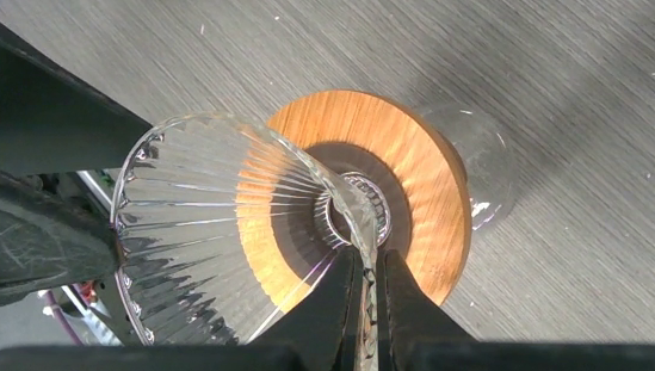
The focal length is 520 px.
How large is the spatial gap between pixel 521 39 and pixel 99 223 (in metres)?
0.25

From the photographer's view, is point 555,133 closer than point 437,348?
No

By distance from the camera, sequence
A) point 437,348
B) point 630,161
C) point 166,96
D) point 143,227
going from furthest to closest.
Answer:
point 166,96
point 630,161
point 143,227
point 437,348

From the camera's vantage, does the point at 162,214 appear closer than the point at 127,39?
Yes

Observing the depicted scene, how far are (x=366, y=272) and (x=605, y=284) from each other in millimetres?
226

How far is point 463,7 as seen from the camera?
306mm

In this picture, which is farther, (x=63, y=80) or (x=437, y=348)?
(x=63, y=80)

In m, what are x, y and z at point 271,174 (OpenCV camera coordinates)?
(-0.019, -0.004, 0.179)

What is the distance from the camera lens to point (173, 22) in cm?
42.2

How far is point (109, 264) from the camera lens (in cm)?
13.7

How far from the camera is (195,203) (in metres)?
0.18

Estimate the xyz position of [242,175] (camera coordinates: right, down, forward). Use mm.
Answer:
(-28, -3, 177)

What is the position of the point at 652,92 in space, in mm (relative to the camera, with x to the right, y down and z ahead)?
(174, -50, 260)

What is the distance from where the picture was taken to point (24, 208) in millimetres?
126

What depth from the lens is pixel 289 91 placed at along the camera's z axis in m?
0.38

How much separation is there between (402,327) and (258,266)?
0.12m

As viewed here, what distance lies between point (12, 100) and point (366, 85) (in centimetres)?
21.6

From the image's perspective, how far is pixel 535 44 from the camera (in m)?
0.29

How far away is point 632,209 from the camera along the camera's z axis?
271 mm

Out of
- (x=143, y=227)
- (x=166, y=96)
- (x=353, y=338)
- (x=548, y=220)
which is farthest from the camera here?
(x=166, y=96)

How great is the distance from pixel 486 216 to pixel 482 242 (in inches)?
0.68

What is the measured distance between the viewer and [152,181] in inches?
6.60
